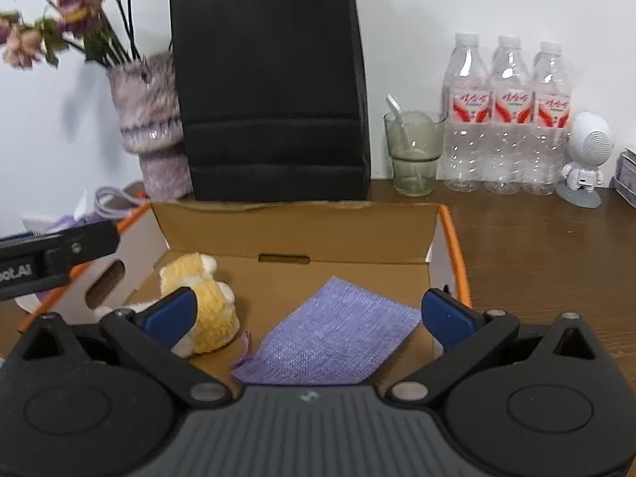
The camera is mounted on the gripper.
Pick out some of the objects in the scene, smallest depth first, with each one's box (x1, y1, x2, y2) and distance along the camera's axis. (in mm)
1. purple fabric pouch: [232, 277, 420, 385]; 266 mm
2. dried pink flower: [57, 7, 104, 38]; 330 mm
3. white robot figurine: [558, 112, 614, 207]; 361 mm
4. clear plastic bottle: [523, 42, 572, 195]; 364 mm
5. cardboard box: [38, 202, 470, 390]; 378 mm
6. clear plastic bottle: [483, 36, 532, 194]; 394 mm
7. clear plastic bottle: [441, 33, 490, 192]; 404 mm
8. marbled flower vase: [107, 51, 192, 201]; 453 mm

